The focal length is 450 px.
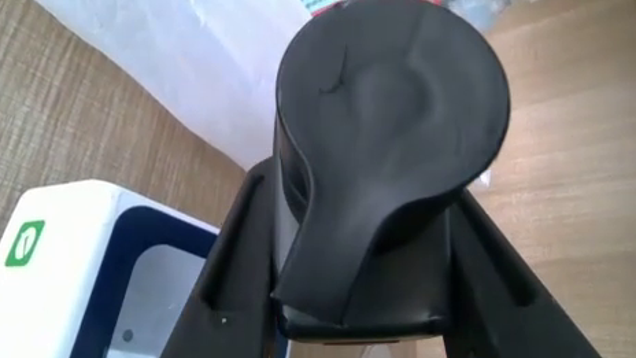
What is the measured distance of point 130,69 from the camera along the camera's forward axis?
21.3cm

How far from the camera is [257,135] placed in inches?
9.12

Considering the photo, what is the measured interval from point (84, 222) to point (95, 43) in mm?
98

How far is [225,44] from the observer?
0.671ft

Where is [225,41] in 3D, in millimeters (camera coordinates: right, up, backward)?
(-42, 62, -204)

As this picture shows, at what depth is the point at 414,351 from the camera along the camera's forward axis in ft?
0.988

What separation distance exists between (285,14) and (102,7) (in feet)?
0.262

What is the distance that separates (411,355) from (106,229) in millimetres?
227

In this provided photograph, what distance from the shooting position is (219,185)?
0.877 ft

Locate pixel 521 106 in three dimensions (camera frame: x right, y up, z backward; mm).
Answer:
(150, 54, -333)

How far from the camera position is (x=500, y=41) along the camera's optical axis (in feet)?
1.206

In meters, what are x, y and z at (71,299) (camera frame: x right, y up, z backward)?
(-0.080, -0.039, -0.141)

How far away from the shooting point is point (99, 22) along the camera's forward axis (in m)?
0.198

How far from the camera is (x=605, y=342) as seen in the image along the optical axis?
0.247 m

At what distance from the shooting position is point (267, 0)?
0.636 ft
